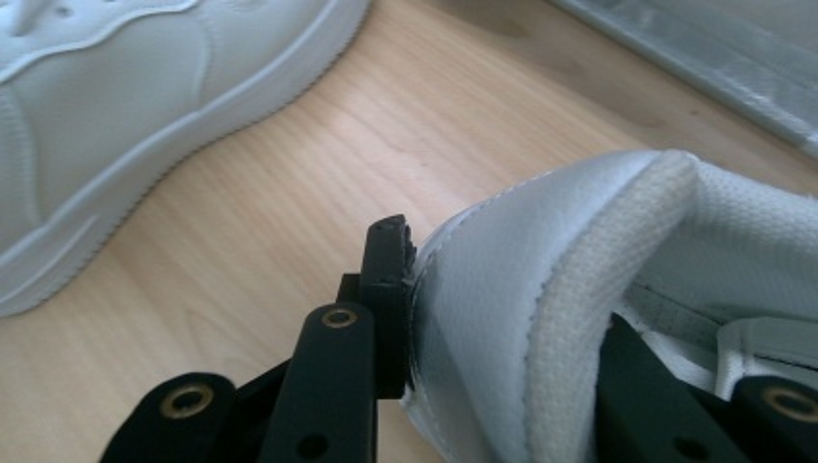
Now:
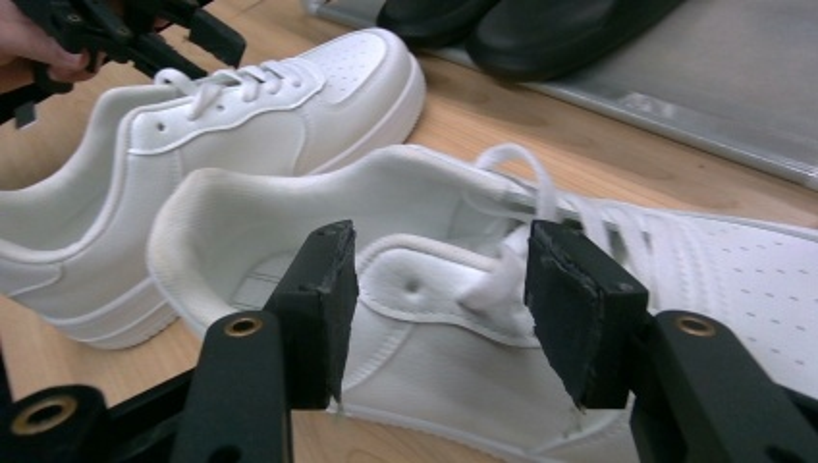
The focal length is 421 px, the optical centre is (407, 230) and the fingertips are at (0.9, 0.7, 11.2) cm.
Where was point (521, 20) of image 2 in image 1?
out of view
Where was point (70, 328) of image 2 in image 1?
out of view
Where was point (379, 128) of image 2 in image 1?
[313, 31]
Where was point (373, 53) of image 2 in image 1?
out of view
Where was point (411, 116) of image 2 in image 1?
[355, 13]
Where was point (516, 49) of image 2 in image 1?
out of view
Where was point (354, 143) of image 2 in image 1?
[279, 55]
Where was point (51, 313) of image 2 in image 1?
out of view
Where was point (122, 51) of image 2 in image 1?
out of view
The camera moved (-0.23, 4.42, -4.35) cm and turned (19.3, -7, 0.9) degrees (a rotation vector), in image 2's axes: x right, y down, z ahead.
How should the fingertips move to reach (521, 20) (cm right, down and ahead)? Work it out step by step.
Match in image 1: out of view, so can't triangulate
Estimated depth ≈ 29.7 cm
Right of the camera ≈ 8.1 cm
Down from the camera ≈ -15.0 cm
From the fingertips = (right, down, depth) − fingertips = (8.1, -15.0, 29.7) − (0.9, 0.7, 11.2) = (7.2, -15.7, 18.5) cm
Between the fingers? no
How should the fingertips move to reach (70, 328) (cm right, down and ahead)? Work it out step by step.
Match in image 1: out of view, so can't triangulate
Estimated depth ≈ 22.2 cm
Right of the camera ≈ -18.0 cm
Down from the camera ≈ 5.2 cm
From the fingertips = (right, down, depth) − fingertips = (-18.0, 5.2, 22.2) − (0.9, 0.7, 11.2) = (-18.9, 4.5, 11.0) cm
Between the fingers? no
